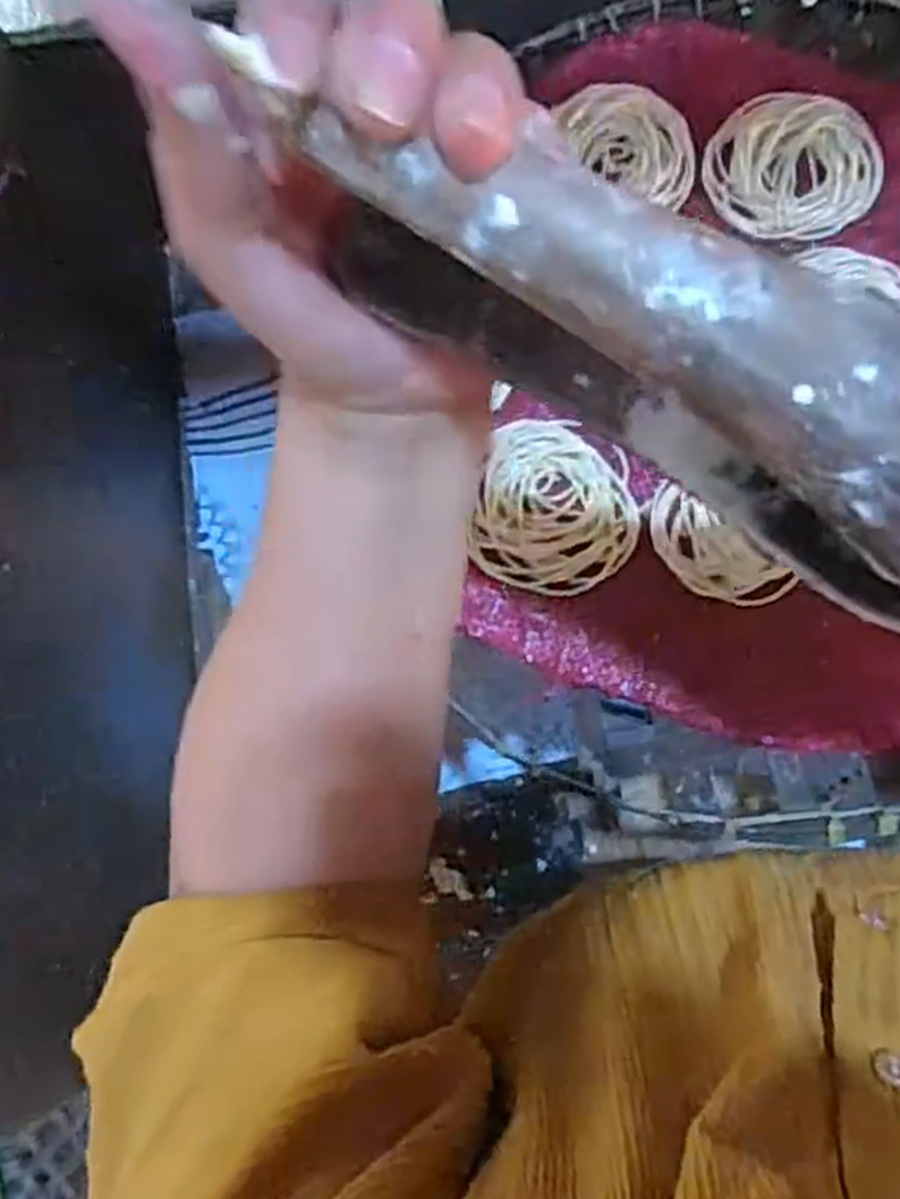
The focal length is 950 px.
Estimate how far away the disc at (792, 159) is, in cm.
43.2
